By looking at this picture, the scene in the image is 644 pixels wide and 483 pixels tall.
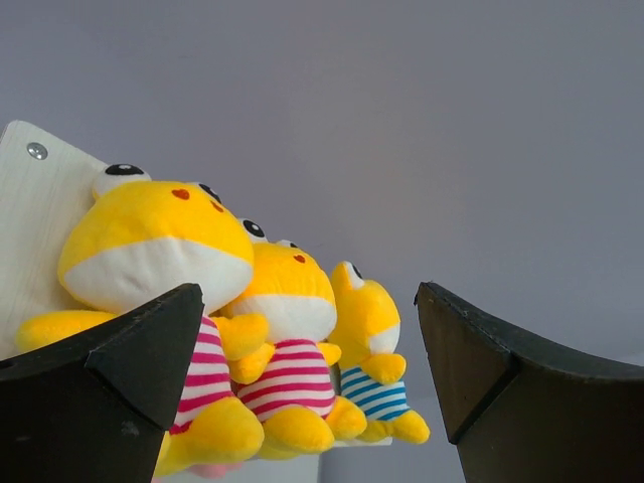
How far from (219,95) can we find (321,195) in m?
0.182

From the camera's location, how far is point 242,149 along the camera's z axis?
19.81 inches

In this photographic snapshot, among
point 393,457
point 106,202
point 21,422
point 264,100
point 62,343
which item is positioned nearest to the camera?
point 21,422

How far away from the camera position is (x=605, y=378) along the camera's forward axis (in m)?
0.054

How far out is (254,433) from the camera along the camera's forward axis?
0.709 ft

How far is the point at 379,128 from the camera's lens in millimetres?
467

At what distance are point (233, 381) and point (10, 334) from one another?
137mm

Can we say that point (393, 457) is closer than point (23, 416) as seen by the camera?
No

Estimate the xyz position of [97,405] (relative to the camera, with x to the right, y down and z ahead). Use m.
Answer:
(-0.048, 0.033, 0.082)

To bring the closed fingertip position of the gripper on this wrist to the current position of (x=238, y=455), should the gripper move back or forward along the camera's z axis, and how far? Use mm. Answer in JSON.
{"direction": "forward", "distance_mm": 60}

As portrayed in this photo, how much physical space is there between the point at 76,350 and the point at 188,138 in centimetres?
46.0

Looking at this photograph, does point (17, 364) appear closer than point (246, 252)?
Yes

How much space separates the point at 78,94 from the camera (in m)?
0.464

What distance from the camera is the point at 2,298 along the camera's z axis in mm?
209

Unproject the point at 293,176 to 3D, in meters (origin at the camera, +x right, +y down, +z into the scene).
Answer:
(-0.042, -0.094, 0.526)

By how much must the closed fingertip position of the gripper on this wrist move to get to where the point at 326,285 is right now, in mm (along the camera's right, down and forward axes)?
(7, 17, 200)

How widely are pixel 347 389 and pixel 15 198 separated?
1.137 feet

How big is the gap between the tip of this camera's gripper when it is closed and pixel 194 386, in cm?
11.0

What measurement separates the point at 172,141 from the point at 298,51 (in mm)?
201

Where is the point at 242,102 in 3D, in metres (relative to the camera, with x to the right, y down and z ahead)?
(-0.097, -0.170, 0.459)

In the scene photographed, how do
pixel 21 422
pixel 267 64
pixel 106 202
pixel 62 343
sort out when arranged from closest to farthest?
pixel 21 422 → pixel 62 343 → pixel 106 202 → pixel 267 64

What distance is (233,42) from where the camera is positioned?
41.4cm

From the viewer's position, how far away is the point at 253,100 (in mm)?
456

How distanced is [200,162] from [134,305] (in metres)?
0.340

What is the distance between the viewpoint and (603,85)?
0.407 meters

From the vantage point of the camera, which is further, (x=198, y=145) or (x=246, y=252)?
(x=198, y=145)

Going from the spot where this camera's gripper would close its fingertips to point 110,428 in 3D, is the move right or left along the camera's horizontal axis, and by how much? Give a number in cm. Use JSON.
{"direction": "left", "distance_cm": 4.2}
